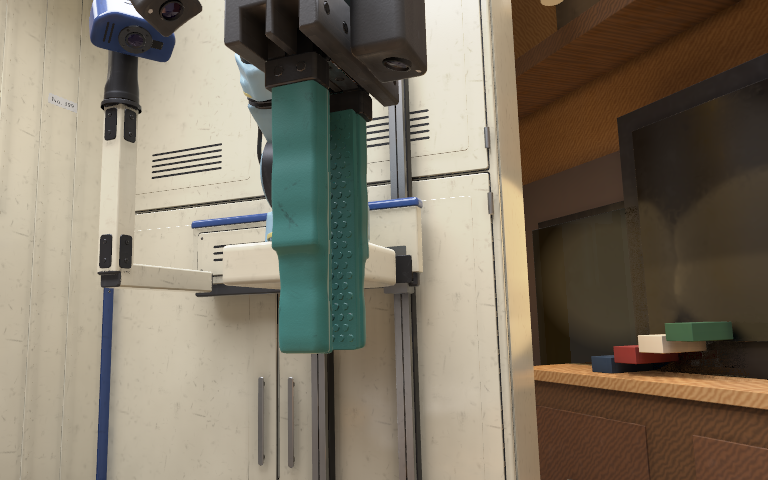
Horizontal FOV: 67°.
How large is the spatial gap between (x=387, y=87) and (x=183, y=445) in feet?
3.04

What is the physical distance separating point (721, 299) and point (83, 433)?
4.427 ft

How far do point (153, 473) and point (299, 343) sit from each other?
0.97 m

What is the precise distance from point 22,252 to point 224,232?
325mm

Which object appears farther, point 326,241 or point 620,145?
point 620,145

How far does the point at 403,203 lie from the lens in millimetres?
848

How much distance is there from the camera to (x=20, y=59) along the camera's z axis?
964mm

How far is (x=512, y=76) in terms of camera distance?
107.0cm

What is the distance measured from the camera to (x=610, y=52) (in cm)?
168.6

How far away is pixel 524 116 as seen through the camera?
2.20 m

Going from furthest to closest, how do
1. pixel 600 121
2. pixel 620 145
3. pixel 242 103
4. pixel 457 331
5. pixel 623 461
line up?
1. pixel 600 121
2. pixel 620 145
3. pixel 623 461
4. pixel 242 103
5. pixel 457 331

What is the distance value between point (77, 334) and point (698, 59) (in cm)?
159.2

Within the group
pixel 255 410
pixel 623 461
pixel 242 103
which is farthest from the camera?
pixel 623 461

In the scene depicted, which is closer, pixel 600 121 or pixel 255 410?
pixel 255 410

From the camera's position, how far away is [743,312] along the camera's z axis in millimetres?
1277

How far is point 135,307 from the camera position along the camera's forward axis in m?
1.08

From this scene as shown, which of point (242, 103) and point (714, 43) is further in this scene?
point (714, 43)

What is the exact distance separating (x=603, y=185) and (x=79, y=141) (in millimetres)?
1393

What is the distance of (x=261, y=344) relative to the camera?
97.1cm

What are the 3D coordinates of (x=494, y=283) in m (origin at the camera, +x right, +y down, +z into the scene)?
(0.160, 0.063, 0.842)

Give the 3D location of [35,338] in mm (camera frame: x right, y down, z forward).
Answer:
(-571, 161, 951)

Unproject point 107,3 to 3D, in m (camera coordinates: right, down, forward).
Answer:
(-0.344, -0.294, 0.723)

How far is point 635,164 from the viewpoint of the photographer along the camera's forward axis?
1566 millimetres
